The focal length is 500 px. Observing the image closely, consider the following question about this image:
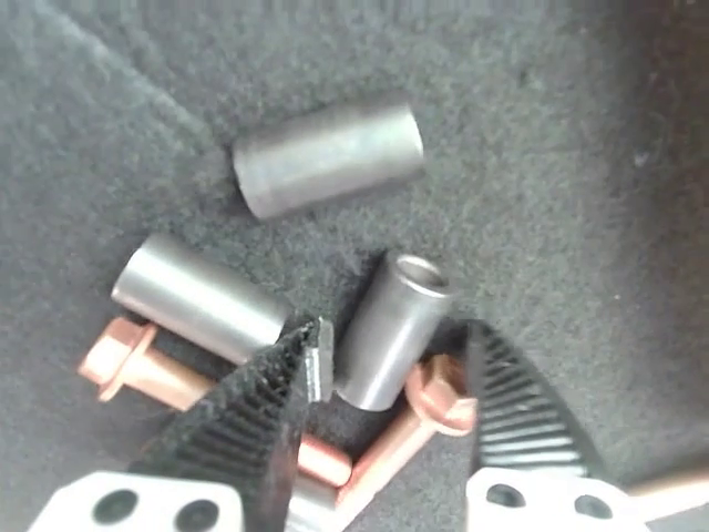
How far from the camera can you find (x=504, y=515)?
0.237 ft

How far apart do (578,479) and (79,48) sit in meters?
0.121

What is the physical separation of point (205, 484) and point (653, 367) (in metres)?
0.118

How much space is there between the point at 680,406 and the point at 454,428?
2.72 inches

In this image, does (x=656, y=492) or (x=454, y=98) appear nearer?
(x=454, y=98)

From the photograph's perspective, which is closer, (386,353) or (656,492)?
(386,353)

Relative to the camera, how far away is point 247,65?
10.3 centimetres

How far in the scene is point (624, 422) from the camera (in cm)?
14.4

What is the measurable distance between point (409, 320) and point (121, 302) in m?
0.066

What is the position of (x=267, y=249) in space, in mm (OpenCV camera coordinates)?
(-24, -4, 120)

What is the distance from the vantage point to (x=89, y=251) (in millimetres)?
120

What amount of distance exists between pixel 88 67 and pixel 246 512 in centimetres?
9.1

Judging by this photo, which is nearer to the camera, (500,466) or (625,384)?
(500,466)

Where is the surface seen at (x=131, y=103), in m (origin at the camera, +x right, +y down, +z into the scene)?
(-0.050, -0.034, 0.106)

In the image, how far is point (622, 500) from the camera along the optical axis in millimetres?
73

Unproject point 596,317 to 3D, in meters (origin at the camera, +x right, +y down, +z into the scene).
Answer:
(0.059, 0.013, 0.128)

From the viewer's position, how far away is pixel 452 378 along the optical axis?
0.125m

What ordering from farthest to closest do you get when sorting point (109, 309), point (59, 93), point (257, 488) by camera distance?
1. point (109, 309)
2. point (59, 93)
3. point (257, 488)

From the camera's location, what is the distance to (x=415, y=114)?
0.350ft

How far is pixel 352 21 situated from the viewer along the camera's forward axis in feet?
0.326

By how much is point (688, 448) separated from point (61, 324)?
0.589 feet

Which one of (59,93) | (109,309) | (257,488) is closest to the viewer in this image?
(257,488)

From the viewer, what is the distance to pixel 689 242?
0.119 meters
